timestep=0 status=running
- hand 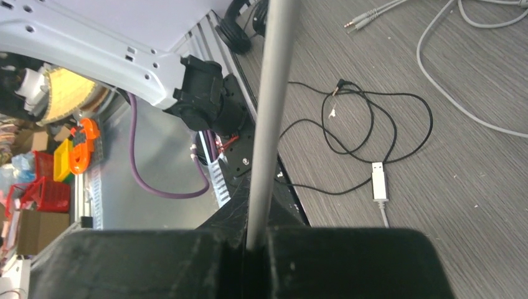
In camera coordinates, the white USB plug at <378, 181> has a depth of 32.4 cm.
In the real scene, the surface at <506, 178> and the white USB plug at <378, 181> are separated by 11.9 cm, point to point.
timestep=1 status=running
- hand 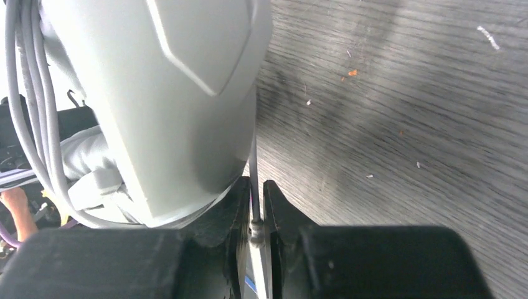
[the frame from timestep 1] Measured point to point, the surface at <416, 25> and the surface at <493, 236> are 8.6 cm apart.
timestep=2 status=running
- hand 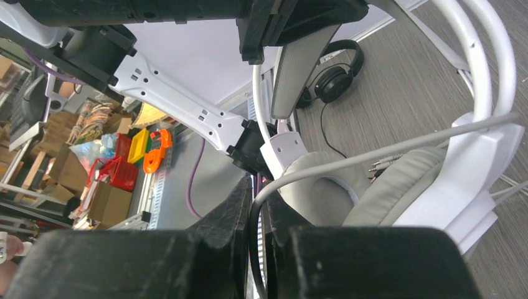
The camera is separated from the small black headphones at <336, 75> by 48.4 cm.
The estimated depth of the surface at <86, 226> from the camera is 221.8 cm.
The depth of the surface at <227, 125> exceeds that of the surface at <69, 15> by 28.8 cm.
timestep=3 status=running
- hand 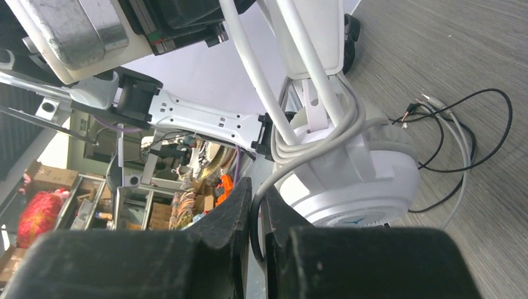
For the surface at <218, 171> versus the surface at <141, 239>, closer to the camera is the surface at <141, 239>.
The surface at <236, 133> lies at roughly 44.9 cm from the camera.
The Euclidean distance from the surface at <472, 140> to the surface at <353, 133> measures 24.1 cm.
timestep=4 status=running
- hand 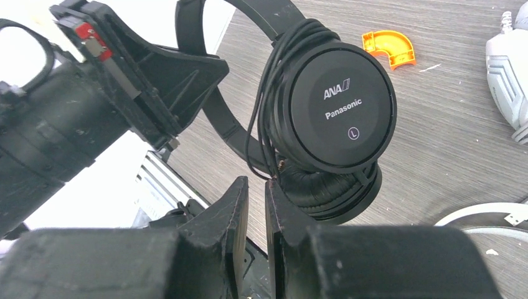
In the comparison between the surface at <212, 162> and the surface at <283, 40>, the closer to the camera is the surface at <283, 40>.
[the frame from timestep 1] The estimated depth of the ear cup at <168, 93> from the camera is 6.6 cm.
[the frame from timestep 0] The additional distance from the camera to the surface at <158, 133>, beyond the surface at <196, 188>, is 11.2 cm.
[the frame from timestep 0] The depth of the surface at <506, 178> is 26.5 cm.
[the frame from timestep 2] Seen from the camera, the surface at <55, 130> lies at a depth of 304.3 cm.
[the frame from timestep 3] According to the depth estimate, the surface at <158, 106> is 45.5 cm from the camera.
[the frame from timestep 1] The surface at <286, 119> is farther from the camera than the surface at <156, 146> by 8.8 cm.
